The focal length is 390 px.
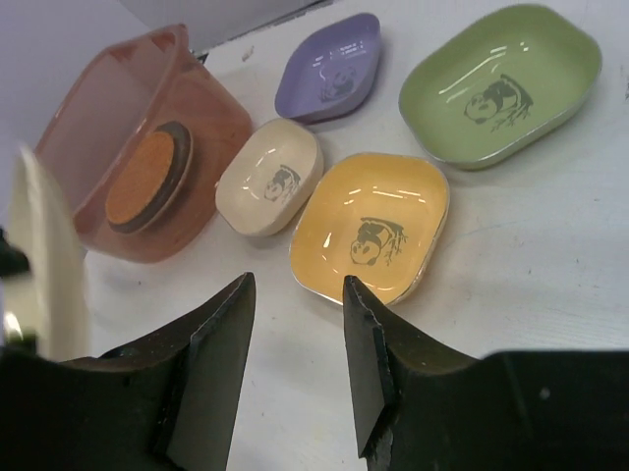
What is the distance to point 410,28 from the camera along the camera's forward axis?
462mm

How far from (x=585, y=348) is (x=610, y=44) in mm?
249

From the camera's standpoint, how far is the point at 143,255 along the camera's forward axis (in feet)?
1.853

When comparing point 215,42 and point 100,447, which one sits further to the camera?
point 215,42

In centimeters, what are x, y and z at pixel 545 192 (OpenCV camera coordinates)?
(17.9, -3.8, 29.5)

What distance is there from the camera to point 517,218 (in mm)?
300

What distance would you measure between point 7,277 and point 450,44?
401 millimetres

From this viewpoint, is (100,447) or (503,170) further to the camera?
(503,170)

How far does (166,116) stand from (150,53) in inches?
8.37

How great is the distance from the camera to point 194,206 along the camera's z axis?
0.559 metres

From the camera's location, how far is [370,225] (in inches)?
14.90

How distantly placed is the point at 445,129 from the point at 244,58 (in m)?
0.470

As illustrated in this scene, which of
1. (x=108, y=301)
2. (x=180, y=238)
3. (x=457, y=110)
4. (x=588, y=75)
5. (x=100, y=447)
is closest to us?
(x=100, y=447)

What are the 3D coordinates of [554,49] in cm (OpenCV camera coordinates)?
(20.3, -16.2, 32.1)

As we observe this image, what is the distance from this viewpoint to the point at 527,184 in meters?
0.306

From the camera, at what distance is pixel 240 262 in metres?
0.476

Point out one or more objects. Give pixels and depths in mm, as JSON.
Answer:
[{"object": "bin", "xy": [147, 118], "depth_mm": 417}, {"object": "yellow dish", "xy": [371, 228], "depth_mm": 375}]

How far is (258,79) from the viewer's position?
24.77 inches
